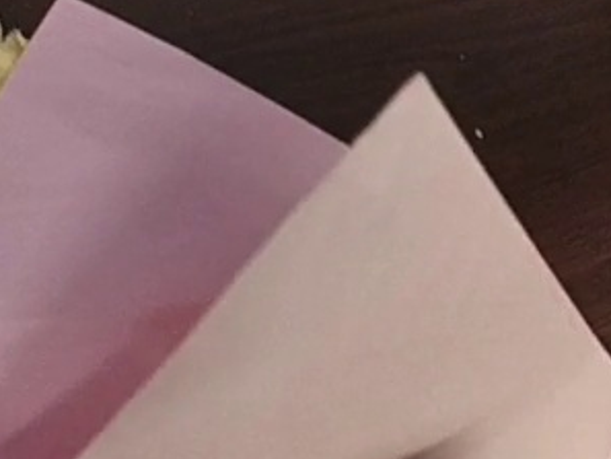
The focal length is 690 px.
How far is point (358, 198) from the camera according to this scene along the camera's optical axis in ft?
0.274

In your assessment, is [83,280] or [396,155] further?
[83,280]

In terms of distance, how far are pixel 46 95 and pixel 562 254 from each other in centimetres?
23.4

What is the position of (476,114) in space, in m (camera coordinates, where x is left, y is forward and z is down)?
(-0.087, 0.341, -0.059)

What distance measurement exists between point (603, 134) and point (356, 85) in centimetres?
13.5

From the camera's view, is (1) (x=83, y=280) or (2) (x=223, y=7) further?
(2) (x=223, y=7)

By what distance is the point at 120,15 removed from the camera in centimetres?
36.2

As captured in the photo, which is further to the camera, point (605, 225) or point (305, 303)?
point (605, 225)

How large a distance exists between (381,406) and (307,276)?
0.027 m

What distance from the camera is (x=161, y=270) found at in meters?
0.140

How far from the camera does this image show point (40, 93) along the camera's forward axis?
0.516 ft

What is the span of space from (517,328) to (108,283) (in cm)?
7.8

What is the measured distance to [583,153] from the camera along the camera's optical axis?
1.094 feet

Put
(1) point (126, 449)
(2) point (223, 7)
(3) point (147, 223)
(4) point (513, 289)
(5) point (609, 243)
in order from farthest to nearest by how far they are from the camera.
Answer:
(2) point (223, 7), (5) point (609, 243), (3) point (147, 223), (4) point (513, 289), (1) point (126, 449)

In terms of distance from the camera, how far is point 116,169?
0.499 feet

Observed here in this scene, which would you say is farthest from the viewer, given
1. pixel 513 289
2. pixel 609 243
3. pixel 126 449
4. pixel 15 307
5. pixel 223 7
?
pixel 223 7

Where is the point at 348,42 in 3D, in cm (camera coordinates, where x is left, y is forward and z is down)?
(-2.2, 36.1, -10.0)

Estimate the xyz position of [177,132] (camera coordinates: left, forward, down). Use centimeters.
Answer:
(3.2, 16.9, -2.4)

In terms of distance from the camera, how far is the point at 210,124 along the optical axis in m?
0.177

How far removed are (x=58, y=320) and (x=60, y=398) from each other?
15 mm

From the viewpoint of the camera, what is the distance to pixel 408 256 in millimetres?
91

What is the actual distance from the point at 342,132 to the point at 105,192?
7.70 inches

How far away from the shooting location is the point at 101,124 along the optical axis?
0.522ft
